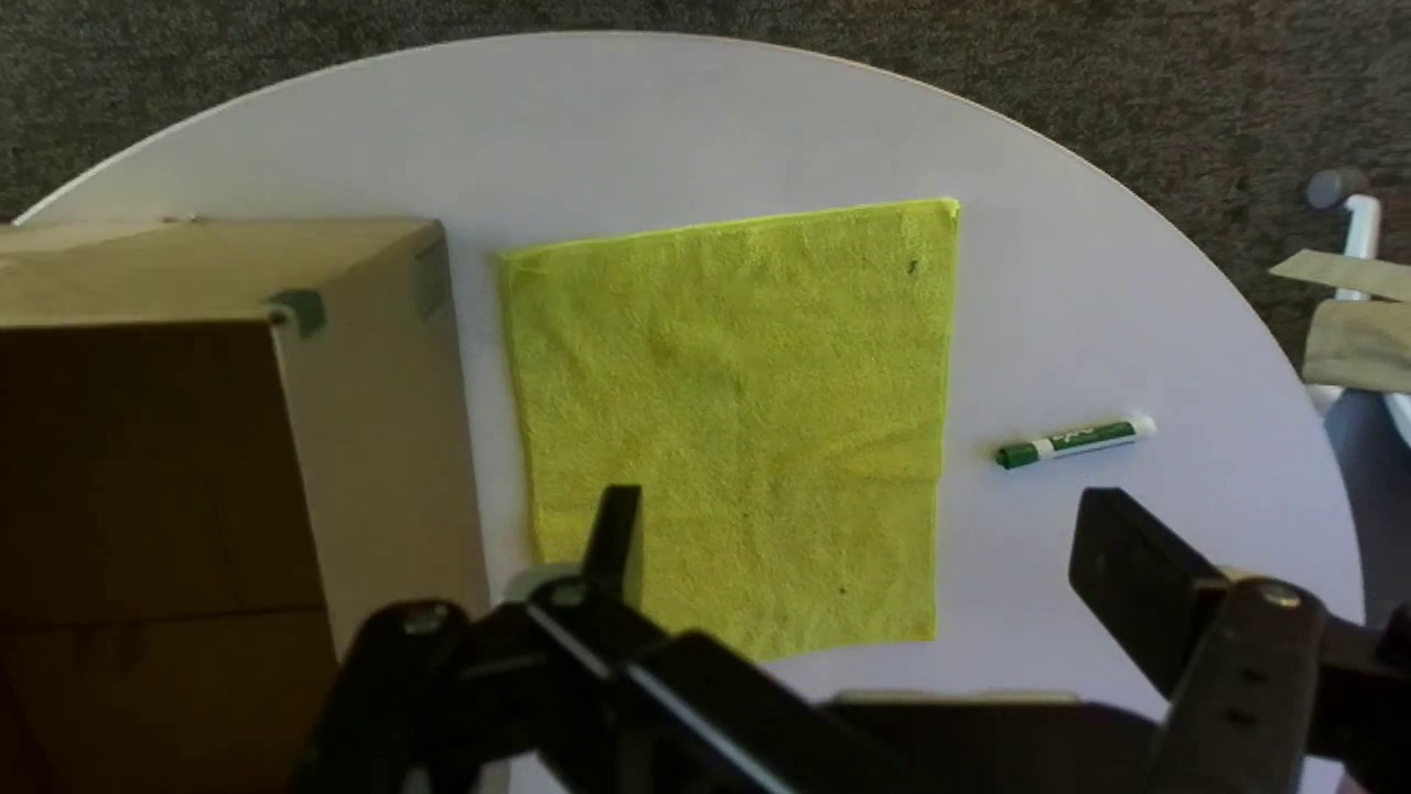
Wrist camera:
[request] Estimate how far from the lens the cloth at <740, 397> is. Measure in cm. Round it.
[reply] Approx. 59 cm
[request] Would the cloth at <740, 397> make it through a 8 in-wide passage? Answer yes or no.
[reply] No
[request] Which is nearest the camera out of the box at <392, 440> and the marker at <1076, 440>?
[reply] The box
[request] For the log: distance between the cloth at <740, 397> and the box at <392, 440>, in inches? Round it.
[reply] Approx. 10 in
